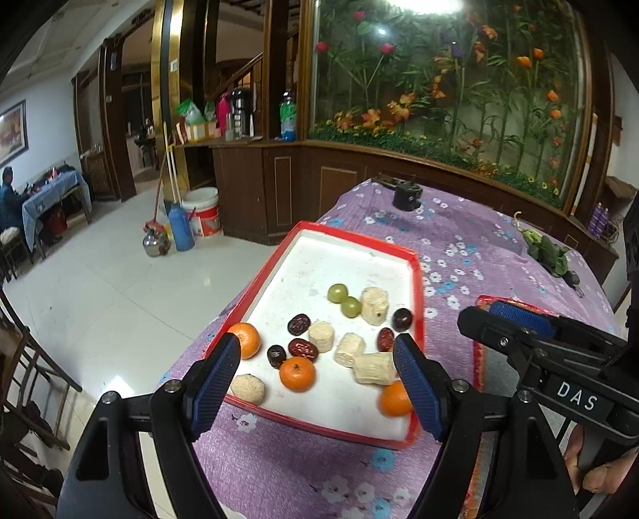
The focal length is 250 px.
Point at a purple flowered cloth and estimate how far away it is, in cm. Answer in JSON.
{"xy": [262, 467], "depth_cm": 15.2}
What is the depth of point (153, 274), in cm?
147.1
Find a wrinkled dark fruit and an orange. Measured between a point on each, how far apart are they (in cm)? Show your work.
Wrinkled dark fruit: pixel (298, 346), depth: about 23.3 cm
Orange: pixel (245, 332), depth: about 22.7 cm
Difference across the image: about 5.4 cm
Depth difference = 23.3 - 22.7 = 0.6 cm
Distance = sqrt(difference across the image^2 + depth difference^2) = sqrt(5.4^2 + 0.6^2) = 5.4 cm
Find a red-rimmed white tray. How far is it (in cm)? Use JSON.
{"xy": [316, 256], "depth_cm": 37.7}
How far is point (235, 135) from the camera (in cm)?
144.0
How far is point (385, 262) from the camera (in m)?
0.386
